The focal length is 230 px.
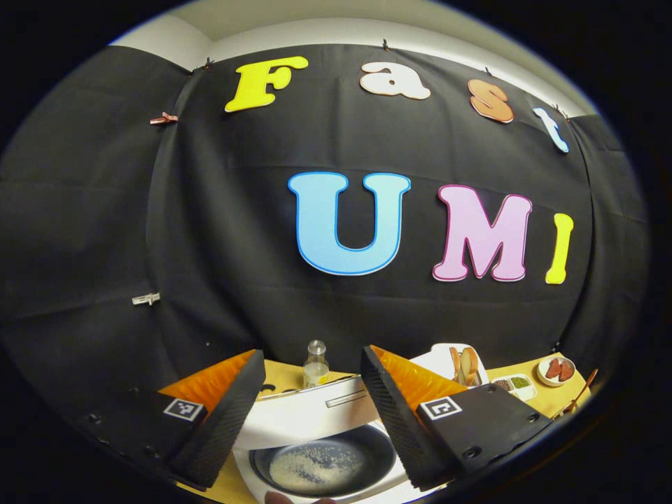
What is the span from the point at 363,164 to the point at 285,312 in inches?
20.92

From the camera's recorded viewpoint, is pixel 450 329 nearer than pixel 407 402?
No

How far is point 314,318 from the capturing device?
0.629m

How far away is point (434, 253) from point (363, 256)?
0.201 m

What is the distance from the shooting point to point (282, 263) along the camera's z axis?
61.9cm

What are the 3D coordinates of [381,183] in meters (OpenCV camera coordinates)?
(0.128, -0.210, 0.578)

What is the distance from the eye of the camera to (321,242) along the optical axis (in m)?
0.602

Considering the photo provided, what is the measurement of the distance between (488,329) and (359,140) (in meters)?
0.762

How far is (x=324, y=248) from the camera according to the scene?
1.975 ft

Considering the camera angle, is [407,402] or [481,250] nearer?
[407,402]

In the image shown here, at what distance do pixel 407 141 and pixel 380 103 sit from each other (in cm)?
17.8

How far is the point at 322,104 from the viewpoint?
56.5 cm

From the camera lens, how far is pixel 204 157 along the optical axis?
574 mm

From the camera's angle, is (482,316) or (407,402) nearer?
(407,402)

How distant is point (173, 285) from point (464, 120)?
1.156 m

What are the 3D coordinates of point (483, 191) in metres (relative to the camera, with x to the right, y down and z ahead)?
(0.442, -0.202, 0.540)

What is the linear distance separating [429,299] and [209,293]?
0.681 metres

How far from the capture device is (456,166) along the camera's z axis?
21.53 inches

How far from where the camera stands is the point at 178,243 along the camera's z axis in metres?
0.605

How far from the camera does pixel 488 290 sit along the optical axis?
1.826 feet

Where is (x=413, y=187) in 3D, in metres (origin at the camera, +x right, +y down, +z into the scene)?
(0.217, -0.199, 0.572)
